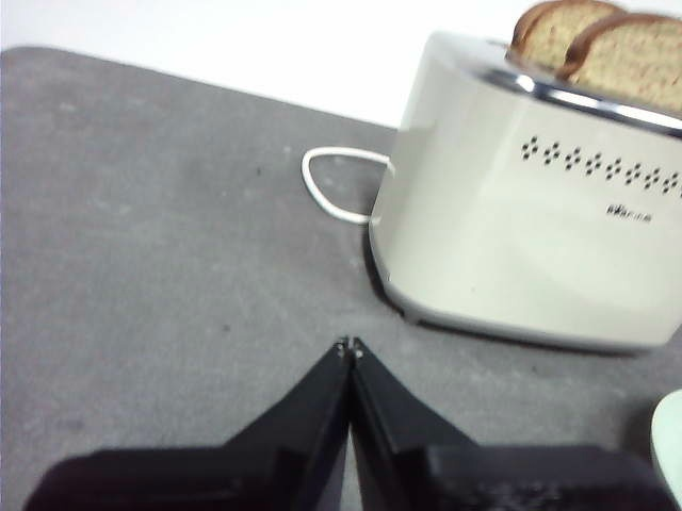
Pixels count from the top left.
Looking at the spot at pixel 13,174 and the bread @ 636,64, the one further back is the spot at pixel 13,174.
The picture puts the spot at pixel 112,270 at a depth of 32.8 centimetres.
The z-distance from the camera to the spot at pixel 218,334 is 30.3 centimetres.
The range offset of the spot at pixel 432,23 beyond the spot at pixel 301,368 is 41.6 centimetres.
